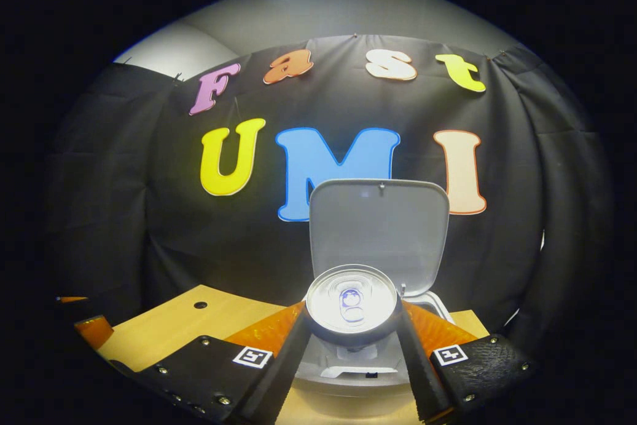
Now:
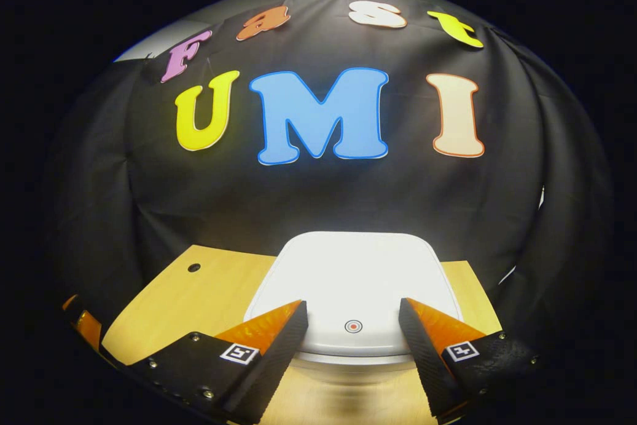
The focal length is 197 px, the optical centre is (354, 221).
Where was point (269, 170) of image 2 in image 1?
[287, 225]
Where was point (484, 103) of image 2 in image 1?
[487, 155]
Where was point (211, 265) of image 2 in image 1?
[218, 306]
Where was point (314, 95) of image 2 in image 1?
[333, 156]
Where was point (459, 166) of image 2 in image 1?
[463, 224]
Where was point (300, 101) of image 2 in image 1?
[321, 162]
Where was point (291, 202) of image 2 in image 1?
[306, 257]
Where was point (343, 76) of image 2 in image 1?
[360, 137]
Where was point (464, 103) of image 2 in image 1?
[468, 159]
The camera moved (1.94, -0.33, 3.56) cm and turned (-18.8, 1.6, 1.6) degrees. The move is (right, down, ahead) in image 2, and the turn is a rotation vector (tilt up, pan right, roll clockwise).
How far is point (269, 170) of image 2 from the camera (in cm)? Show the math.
In image 1: (287, 225)
Lens distortion: too large to triangulate
Depth ≈ 47.2 cm
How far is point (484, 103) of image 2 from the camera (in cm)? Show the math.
In image 1: (487, 155)
Lens distortion: too large to triangulate
Depth ≈ 35.7 cm
